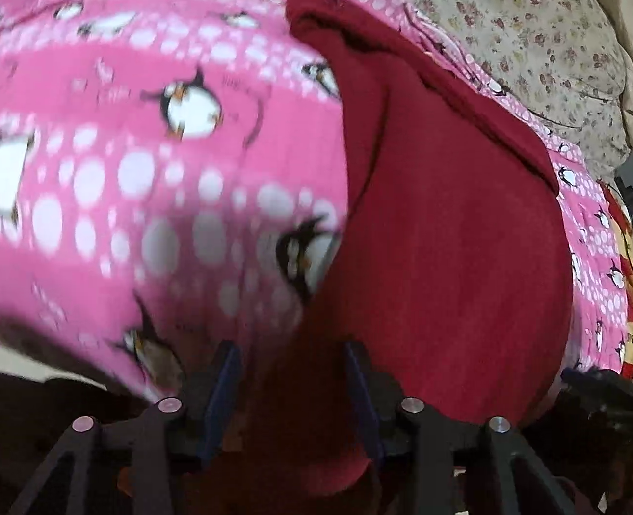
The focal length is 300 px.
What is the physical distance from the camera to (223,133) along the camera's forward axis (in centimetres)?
14.4

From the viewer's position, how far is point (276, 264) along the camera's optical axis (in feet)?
0.457

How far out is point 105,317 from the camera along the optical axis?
116 millimetres

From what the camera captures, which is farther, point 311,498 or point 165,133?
point 165,133

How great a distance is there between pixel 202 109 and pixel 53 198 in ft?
0.301

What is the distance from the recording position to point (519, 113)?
0.464 meters

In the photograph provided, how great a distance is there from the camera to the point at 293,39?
0.212 meters

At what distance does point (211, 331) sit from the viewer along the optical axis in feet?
0.427

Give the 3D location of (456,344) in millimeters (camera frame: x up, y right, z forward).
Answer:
(-49, 81, 156)

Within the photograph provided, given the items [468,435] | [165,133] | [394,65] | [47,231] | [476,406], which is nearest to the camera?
[468,435]

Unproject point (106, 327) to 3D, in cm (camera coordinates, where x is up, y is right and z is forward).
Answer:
(-3.3, -10.2, 11.9)

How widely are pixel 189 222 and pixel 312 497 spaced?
137 mm

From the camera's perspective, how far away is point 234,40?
0.576 ft

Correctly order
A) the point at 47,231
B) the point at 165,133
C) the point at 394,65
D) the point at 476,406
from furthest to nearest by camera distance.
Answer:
the point at 394,65 > the point at 476,406 > the point at 165,133 > the point at 47,231

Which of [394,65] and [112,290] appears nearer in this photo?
[112,290]

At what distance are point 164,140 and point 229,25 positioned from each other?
0.476 ft

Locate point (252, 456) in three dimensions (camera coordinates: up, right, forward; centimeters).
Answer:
(-8.7, -2.6, 10.9)

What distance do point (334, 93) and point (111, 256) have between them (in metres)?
0.175

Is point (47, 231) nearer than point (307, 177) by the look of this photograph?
Yes

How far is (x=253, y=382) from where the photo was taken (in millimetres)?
139

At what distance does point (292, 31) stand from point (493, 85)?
450 millimetres

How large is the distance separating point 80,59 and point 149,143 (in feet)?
0.329

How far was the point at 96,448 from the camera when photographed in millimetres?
50
